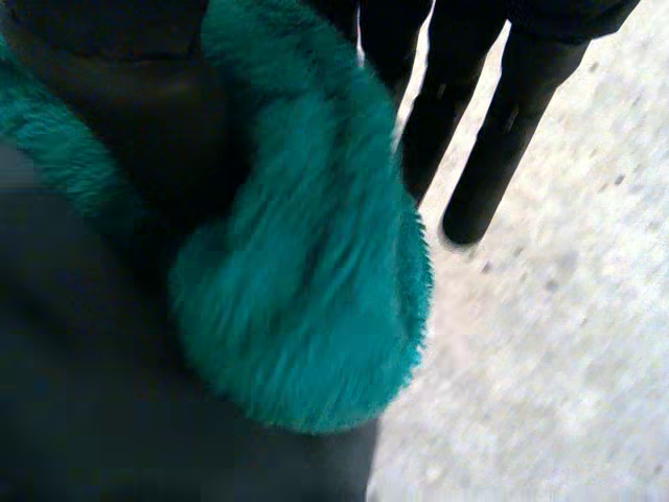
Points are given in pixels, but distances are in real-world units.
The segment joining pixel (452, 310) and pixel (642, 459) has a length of 0.26 meters.
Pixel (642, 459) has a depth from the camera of 0.44 meters.
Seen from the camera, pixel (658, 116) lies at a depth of 0.46 meters.
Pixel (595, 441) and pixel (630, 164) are 0.31 meters apart.
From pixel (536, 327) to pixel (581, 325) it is 0.05 meters.
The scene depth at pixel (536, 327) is 0.46 meters.
